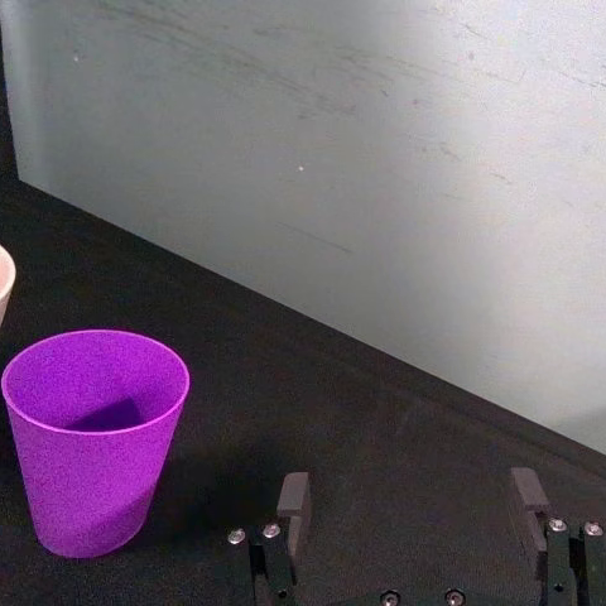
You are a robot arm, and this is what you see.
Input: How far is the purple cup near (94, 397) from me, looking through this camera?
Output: The depth is 22 cm.
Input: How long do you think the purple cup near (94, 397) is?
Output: close to 9 cm
